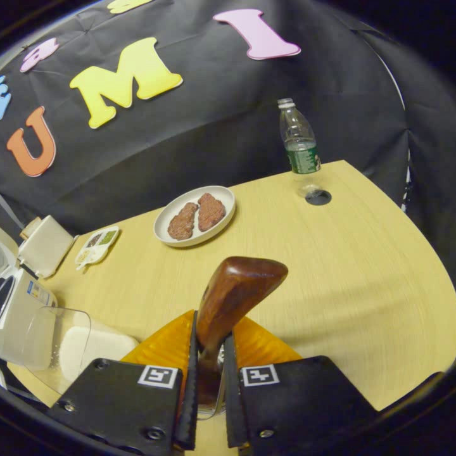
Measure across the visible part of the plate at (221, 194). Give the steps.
True size: about 20.5 cm
Edge pixels: (155, 236), (234, 197)
Size in pixels = sqrt((234 - 155)^2 + (236 - 197)^2) = 88 px
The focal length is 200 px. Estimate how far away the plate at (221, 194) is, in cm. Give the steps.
Depth = focal length * true size / size in pixels = 200 * 20.5 / 88 = 46.6 cm
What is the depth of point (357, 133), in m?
0.453
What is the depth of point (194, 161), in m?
0.594
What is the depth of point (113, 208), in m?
0.720
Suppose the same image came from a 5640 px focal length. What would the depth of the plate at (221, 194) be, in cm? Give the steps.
Depth = focal length * true size / size in pixels = 5640 * 20.5 / 88 = 1313.9 cm
